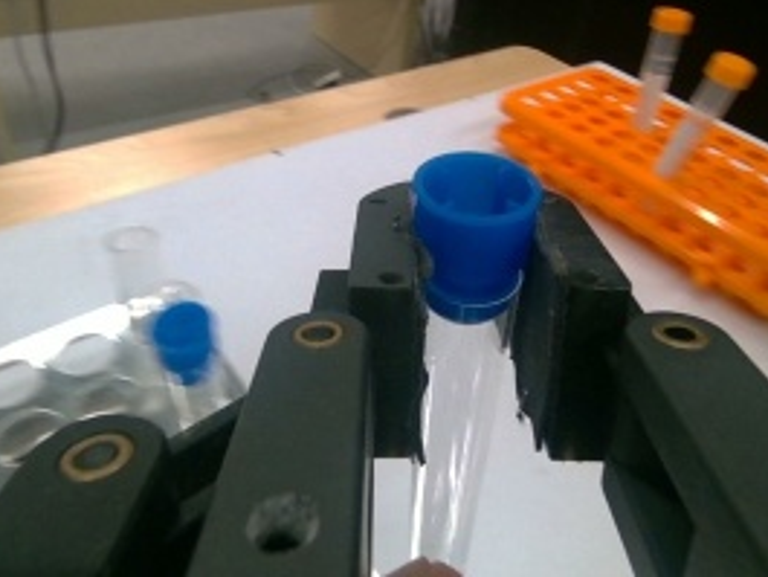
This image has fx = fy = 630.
The way the orange rack near column 766, row 227 must go, vertically in the frame, to land at the orange-capped tube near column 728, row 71 is up.
the depth move for the orange rack near column 766, row 227 to reach the blue screw cap near column 476, row 189, relative to the camera, is closer
Which way the blue screw cap near column 476, row 189 moves to reach the orange-capped tube, left or right in the image: right.
To place the orange rack near column 766, row 227 at the blue screw cap near column 476, row 189, the robot would have to move it horizontally to the left in the image.
The way the orange-capped tube must go, vertically in the frame, to land at the blue screw cap near column 476, row 189 is down.
